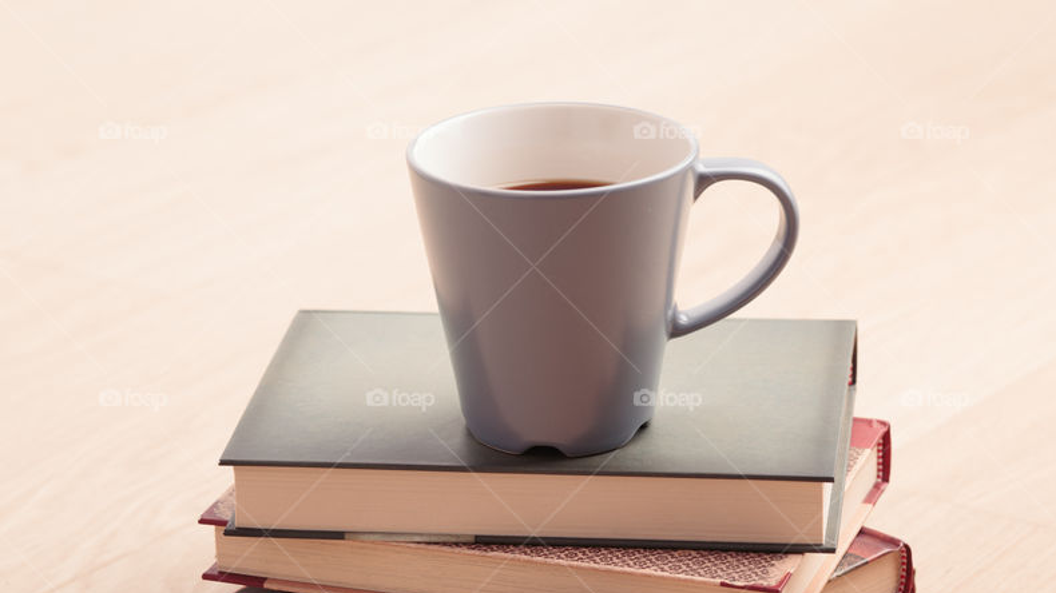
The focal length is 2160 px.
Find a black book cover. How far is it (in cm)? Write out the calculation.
Location: (423, 417)
Opposite edges: (251, 401), (850, 401)
Span in pixels = 850 - 251 = 599 px
Actual span ~ 19.8 cm
Depth = focal length * actual span / span in pixels = 2160 * 19.8 / 599 = 71.4 cm
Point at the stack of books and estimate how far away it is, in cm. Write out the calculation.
Location: (564, 546)
Opposite edges: (201, 520), (912, 568)
Span in pixels = sqrt((912 - 201)**2 + (568 - 520)**2) = 713 px
Actual span ~ 22.8 cm
Depth = focal length * actual span / span in pixels = 2160 * 22.8 / 713 = 69.1 cm
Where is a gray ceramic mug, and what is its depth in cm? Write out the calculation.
Location: (570, 263)
Opposite edges: (538, 445), (596, 106)
Span in pixels = sqrt((596 - 538)**2 + (445 - 106)**2) = 344 px
Actual span ~ 10.7 cm
Depth = focal length * actual span / span in pixels = 2160 * 10.7 / 344 = 67.2 cm
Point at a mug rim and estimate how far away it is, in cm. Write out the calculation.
Location: (552, 192)
Opposite edges: (405, 152), (697, 147)
Span in pixels = sqrt((697 - 405)**2 + (152 - 147)**2) = 292 px
Actual span ~ 8.9 cm
Depth = focal length * actual span / span in pixels = 2160 * 8.9 / 292 = 65.8 cm
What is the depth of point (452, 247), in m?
0.655
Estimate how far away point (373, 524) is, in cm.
69.2
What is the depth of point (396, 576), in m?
0.698
